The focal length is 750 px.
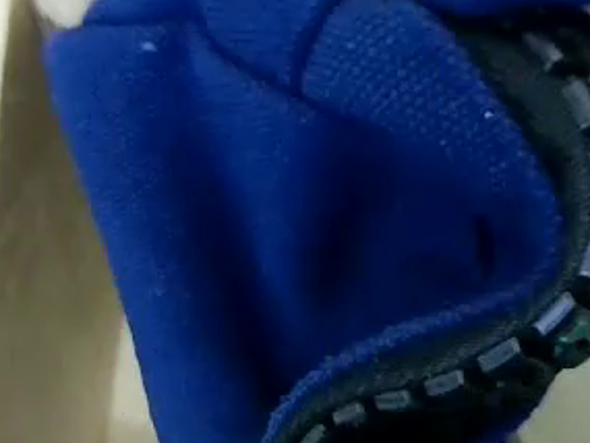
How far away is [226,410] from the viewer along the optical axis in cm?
10.6

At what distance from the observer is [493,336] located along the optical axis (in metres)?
0.076

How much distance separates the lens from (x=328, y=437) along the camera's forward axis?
0.085 meters

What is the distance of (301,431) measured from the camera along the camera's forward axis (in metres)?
0.086

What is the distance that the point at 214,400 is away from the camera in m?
0.106

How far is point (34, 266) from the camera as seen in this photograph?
0.153 m
